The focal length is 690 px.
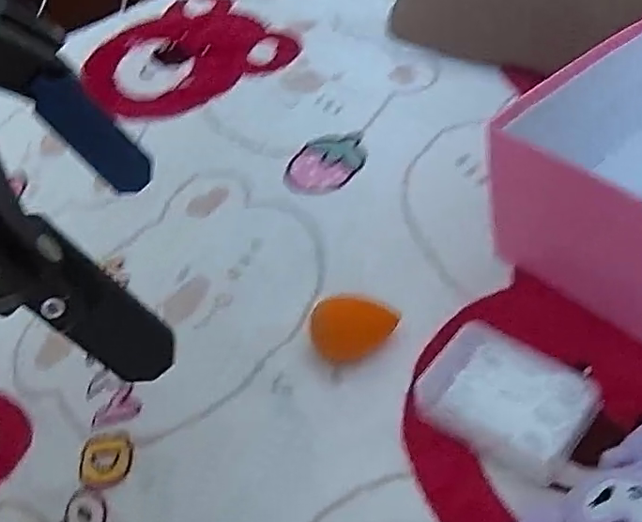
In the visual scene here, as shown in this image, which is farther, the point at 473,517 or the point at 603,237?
the point at 603,237

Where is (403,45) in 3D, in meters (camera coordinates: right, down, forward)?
(0.078, -0.225, 0.697)

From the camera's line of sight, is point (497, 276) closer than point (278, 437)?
No

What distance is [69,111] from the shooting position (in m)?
0.24

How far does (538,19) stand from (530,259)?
25.6 cm

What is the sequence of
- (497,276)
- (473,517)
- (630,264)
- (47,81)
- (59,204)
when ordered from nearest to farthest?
(47,81) → (473,517) → (630,264) → (497,276) → (59,204)

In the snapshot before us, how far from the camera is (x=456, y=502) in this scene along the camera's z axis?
1.131 ft

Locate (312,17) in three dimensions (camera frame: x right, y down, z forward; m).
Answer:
(-0.016, -0.277, 0.759)

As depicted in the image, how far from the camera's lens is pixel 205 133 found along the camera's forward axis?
633 mm

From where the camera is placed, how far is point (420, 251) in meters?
0.49

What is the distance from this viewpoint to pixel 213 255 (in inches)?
20.27

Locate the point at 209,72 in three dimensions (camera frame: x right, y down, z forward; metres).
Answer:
(-0.117, -0.197, 0.703)

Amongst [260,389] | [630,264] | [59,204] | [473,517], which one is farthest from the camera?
[59,204]

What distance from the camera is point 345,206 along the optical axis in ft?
1.75

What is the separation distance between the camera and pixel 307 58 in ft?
2.29

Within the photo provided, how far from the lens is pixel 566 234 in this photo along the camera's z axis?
1.308ft

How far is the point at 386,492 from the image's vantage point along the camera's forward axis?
13.95 inches

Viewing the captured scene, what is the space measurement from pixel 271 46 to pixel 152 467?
48.5cm

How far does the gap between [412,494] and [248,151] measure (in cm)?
35.2

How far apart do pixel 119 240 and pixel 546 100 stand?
33.5 centimetres

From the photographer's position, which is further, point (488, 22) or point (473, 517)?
point (488, 22)

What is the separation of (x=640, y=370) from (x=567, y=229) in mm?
96

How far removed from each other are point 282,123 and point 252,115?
35mm
